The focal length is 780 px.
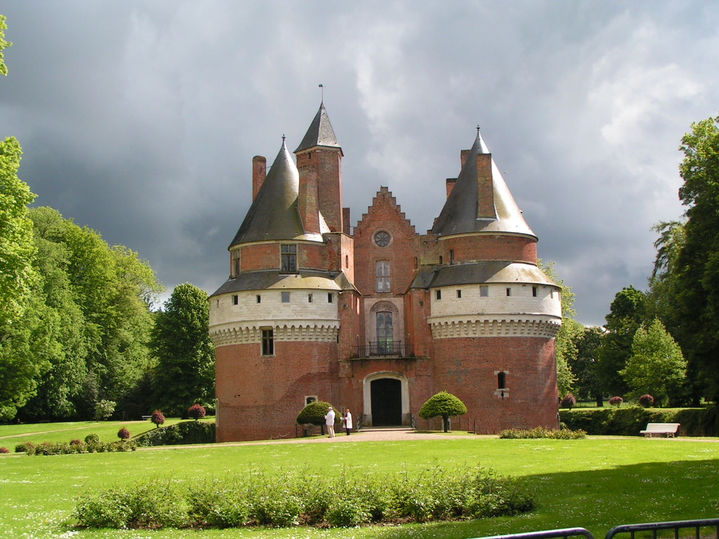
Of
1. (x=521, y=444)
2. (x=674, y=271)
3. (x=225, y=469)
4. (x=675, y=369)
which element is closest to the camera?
(x=225, y=469)

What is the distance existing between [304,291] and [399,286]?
22.9ft

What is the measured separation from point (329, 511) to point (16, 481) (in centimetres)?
998

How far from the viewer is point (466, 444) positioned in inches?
1081

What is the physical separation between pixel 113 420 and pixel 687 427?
43673 millimetres

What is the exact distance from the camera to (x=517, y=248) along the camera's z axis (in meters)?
44.6

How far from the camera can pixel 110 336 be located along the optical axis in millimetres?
65000

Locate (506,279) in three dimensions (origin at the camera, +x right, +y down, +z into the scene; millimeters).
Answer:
(8133, 536, 43156)

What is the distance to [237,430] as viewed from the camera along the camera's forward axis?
140 ft

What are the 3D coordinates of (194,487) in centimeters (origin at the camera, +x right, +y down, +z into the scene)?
(-324, 430, 1533)

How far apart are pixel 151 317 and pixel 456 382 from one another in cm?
3755

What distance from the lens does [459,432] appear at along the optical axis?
37188 mm

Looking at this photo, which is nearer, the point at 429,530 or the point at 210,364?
the point at 429,530

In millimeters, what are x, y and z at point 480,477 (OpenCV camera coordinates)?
(2540, 4376, 16391)

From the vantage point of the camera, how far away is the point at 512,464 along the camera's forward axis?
20.8 meters

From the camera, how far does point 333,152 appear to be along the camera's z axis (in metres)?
48.2

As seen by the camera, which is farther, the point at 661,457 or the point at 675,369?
the point at 675,369

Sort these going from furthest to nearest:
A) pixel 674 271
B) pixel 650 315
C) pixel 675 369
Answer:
pixel 650 315, pixel 675 369, pixel 674 271

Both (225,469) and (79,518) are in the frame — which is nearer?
(79,518)

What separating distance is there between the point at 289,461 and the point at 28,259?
501 inches

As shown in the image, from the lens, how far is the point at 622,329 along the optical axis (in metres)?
74.4

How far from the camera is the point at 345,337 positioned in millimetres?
43719

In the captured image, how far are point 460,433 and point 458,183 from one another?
17.5 metres
